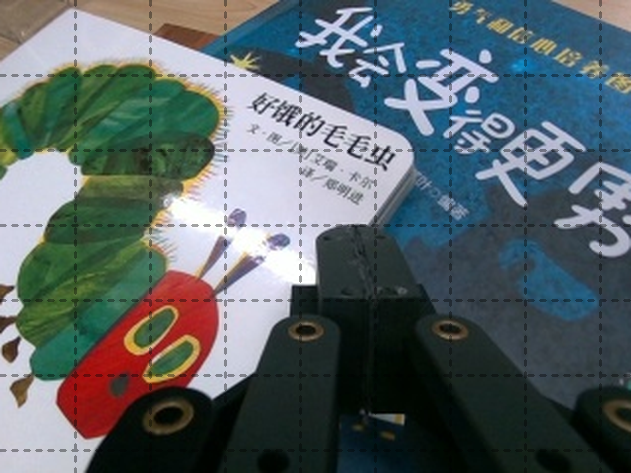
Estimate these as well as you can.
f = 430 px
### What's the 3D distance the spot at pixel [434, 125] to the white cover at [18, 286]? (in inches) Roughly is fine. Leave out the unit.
5

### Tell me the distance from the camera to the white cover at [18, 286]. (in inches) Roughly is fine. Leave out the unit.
4

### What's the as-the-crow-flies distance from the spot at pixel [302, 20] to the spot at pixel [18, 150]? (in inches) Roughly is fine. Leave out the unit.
5

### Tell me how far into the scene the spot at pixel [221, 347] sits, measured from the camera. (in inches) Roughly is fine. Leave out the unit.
4

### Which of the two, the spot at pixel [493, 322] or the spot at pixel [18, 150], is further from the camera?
spot at pixel [18, 150]

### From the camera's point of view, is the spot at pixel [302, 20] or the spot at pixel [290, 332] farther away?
spot at pixel [302, 20]

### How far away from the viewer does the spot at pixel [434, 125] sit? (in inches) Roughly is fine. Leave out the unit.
5

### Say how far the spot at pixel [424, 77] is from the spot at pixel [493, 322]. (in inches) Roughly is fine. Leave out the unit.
3

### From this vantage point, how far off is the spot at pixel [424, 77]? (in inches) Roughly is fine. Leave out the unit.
6

